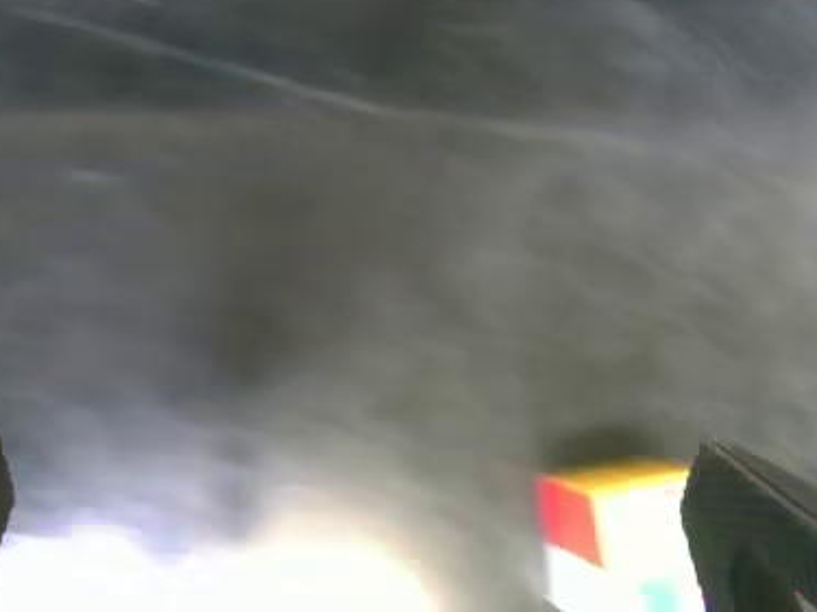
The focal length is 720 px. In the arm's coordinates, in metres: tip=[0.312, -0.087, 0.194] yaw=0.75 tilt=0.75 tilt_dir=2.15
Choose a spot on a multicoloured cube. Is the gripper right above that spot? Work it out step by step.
Multicoloured cube: pixel (611, 530)
Where the gripper would land: (274, 414)
Error right in the picture ≈ 0.115 m
Error up in the picture ≈ -0.035 m
Picture right, in the arm's axes = (cos(yaw), sin(yaw)) = (cos(0.75), sin(0.75)) = (0.732, 0.682)
Picture up, in the arm's axes = (-sin(yaw), cos(yaw)) = (-0.682, 0.732)
Move = error right × picture right + error up × picture up = 0.115 × (0.732, 0.682) + (-0.035) × (-0.682, 0.732) = (0.108, 0.053) m
New position = tip + move = (0.312, -0.087) + (0.108, 0.053) = (0.420, -0.034) m
Distance to move = √(0.108² + 0.053²) = 0.120 m
Lined up (within 0.02 m)? 0.120 ≥ 0.02, so no
